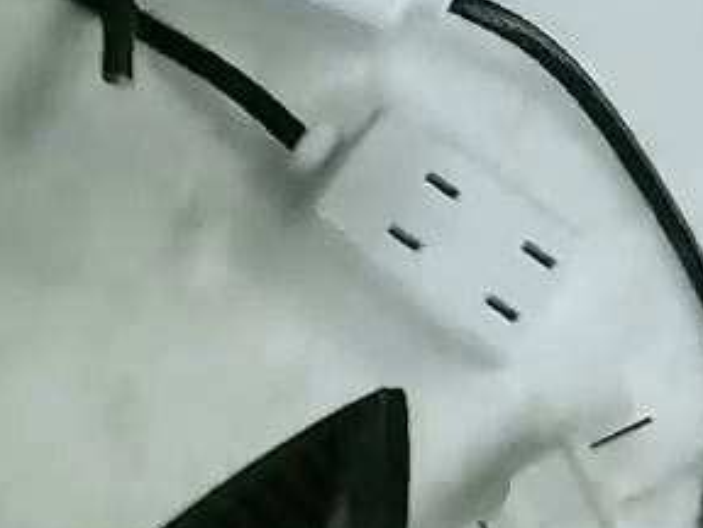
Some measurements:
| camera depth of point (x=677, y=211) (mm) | 214 |
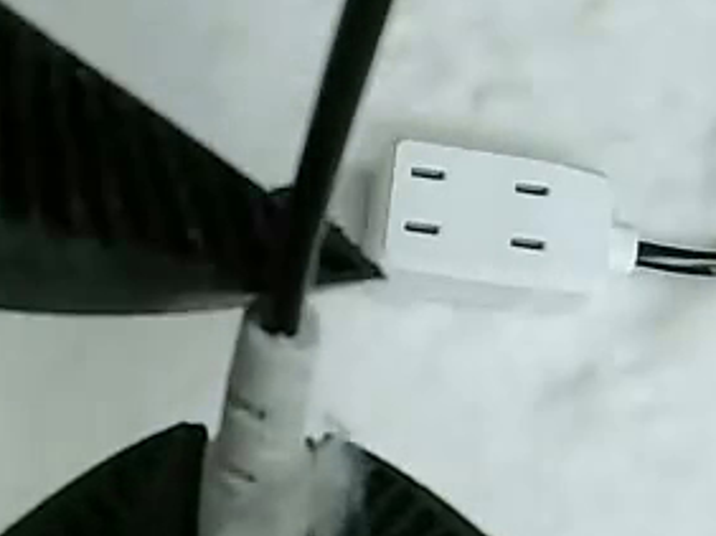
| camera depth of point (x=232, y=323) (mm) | 238 |
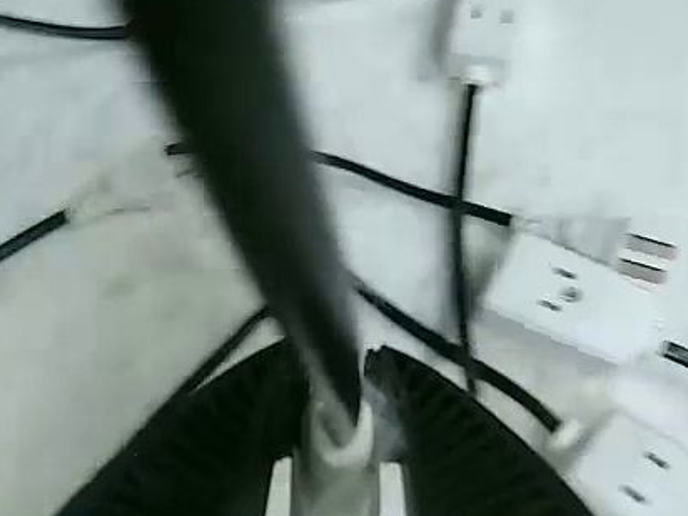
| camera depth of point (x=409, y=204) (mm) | 267 |
